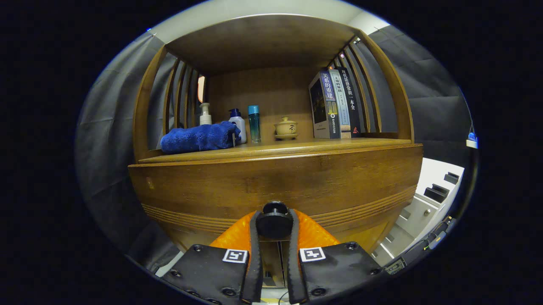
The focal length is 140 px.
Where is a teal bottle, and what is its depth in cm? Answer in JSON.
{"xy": [254, 123], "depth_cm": 47.4}
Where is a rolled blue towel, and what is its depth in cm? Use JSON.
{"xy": [199, 137], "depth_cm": 24.5}
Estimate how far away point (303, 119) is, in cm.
52.6
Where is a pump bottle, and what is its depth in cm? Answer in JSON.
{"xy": [205, 114], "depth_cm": 44.7}
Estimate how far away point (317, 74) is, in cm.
35.3
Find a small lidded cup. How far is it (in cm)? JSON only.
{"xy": [286, 127], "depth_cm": 46.8}
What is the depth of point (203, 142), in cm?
24.7
